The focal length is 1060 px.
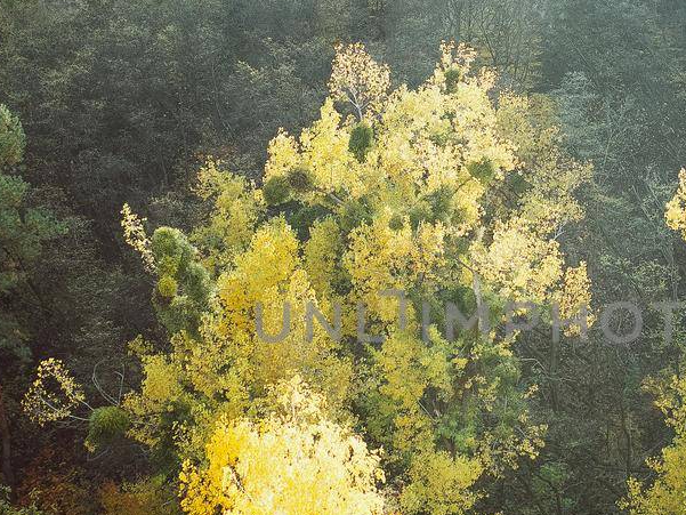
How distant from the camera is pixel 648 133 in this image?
33.3m

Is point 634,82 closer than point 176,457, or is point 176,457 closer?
point 176,457

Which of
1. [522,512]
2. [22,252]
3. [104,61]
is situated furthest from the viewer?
[104,61]

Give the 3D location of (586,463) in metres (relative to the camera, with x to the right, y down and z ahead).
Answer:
(5.99, 5.06, 25.41)

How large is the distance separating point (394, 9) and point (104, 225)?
39.2 ft

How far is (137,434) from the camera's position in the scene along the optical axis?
71.3 feet

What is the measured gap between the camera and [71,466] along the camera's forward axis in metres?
29.4

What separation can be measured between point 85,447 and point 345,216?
12.3 metres

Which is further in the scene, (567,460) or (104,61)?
(104,61)

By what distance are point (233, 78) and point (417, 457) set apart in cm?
1721

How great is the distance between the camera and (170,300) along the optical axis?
2318cm

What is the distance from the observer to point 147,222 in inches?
1269

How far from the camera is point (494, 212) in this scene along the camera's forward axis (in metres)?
27.1

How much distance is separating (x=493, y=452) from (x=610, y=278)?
22.6 feet

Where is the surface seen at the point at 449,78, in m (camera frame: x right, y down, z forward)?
(3.03, -4.98, 29.84)

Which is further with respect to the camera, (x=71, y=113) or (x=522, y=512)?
(x=71, y=113)

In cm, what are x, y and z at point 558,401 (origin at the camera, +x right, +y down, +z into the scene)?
(557, 371, 2676)

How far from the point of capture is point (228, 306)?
20.8m

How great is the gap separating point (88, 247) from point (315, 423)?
15307 millimetres

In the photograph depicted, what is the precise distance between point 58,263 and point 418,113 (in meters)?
13.4

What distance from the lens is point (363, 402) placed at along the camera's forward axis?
2141 centimetres

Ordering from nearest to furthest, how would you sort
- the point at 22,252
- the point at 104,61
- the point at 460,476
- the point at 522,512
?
the point at 460,476 → the point at 522,512 → the point at 22,252 → the point at 104,61

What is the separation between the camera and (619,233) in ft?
97.0
